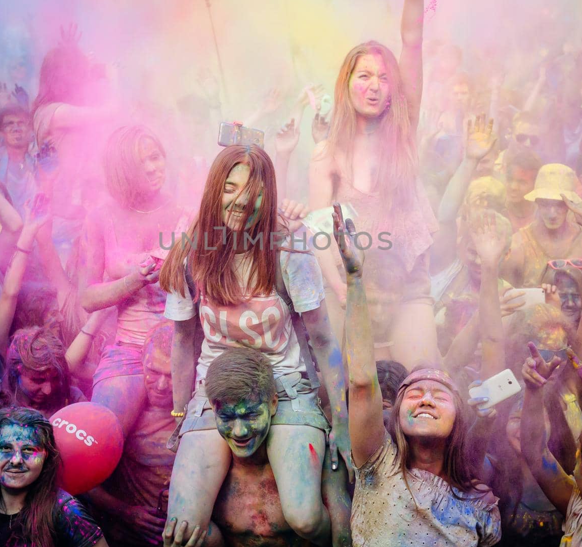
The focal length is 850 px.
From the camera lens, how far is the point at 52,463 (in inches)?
152

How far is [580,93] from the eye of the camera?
207 inches

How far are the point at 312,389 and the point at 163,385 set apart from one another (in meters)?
0.98

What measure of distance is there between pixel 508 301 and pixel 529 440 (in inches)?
38.9

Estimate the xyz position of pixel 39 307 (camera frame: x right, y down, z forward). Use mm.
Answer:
(-1447, 198, 4871)

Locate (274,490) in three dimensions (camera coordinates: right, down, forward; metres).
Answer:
(-0.08, 0.98, 3.87)

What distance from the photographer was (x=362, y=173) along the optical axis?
15.7 ft

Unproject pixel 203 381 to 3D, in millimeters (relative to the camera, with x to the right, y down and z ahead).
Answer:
(-417, 511, 4048)

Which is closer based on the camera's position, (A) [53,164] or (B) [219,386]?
(B) [219,386]

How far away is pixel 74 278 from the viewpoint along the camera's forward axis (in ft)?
15.9

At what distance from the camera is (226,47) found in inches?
198

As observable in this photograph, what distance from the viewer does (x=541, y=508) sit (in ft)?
15.3

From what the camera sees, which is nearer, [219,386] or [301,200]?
[219,386]

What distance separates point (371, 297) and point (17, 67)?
2.48 m

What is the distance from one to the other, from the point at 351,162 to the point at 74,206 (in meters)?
1.62

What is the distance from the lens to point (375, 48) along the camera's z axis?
469 centimetres

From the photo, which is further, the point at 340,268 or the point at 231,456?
the point at 340,268

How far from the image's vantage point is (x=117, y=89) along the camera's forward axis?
4.93m

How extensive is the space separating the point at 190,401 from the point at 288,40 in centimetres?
227

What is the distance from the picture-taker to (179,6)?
16.3 ft

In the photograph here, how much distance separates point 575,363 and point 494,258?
4.11ft
